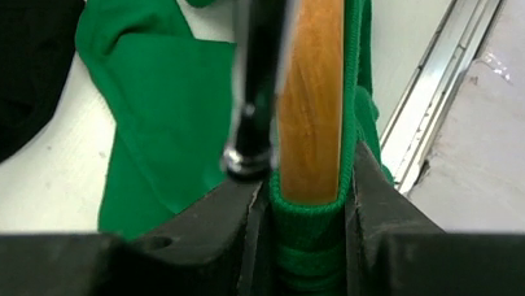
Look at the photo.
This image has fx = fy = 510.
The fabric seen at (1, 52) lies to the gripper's left.
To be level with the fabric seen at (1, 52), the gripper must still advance 22.7 cm.
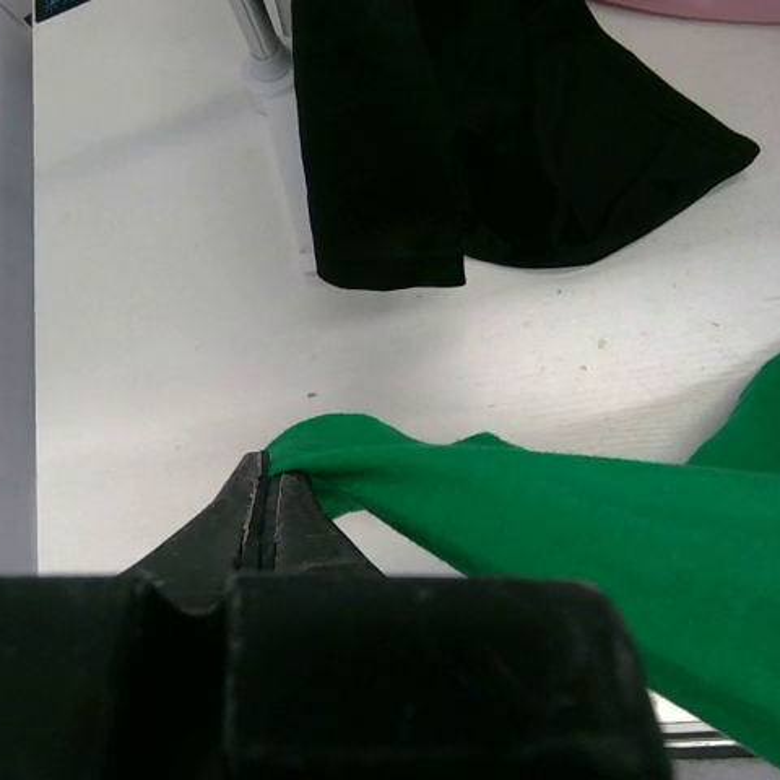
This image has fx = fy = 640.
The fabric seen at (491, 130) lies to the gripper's right.
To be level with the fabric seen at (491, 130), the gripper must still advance 35.4 cm.
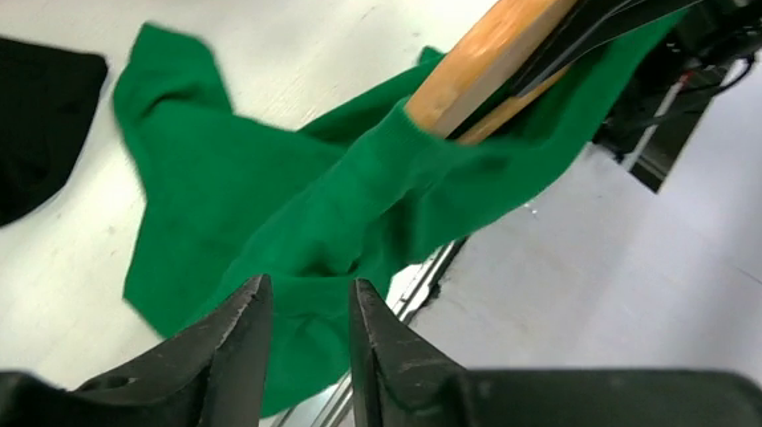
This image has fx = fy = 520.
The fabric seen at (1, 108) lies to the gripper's left.
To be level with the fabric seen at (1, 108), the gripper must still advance 27.2 cm.
